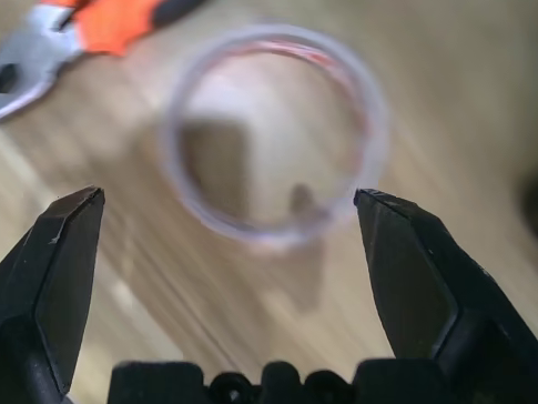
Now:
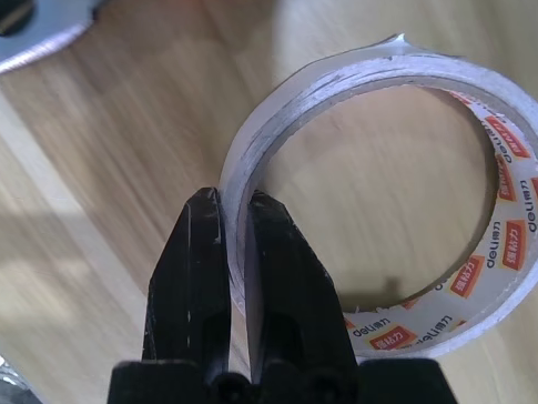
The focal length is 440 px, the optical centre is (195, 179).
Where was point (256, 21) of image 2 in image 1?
[151, 70]
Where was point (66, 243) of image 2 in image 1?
hidden
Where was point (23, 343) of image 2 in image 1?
hidden
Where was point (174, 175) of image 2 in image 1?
[116, 172]
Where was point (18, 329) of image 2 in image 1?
hidden
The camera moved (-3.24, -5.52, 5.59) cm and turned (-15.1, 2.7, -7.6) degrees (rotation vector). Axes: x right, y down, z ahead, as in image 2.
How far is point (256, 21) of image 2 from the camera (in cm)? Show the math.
Same point in image 1: (151, 70)
Lens distortion: small
Corrected for the turn = (151, 70) rotated by (15.1, -2.7, 7.6) degrees = (149, -73)
Shift in x = 149 - 256 = -107 px
Pixels from centre = 149 - 195 = -46 px
Depth = (focal length * move right - pixels from centre * move ahead) / shift = (440 * (-3.24) - (-46) * 5.59) / (-107) = (-1425.6 - (-257.14)) / (-107) = -1168.46 / (-107) = 10.9 cm
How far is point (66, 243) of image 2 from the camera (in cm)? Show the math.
Same point in image 1: hidden, so can't triangulate
Depth ≈ 12.8 cm
